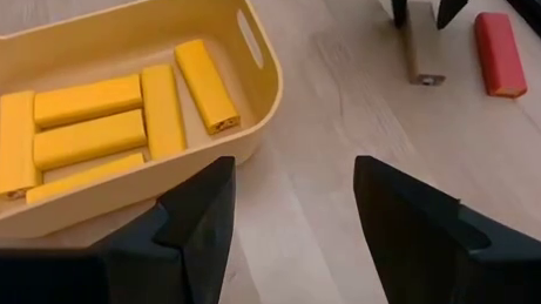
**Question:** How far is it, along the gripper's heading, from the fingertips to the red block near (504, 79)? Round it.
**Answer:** 0.18 m

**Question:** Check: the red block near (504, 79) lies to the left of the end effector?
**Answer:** no

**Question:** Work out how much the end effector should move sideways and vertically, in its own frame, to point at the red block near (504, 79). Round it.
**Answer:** right: 0.17 m and down: 0.03 m

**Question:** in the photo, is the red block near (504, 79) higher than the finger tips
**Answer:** yes

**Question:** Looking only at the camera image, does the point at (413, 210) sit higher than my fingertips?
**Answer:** no

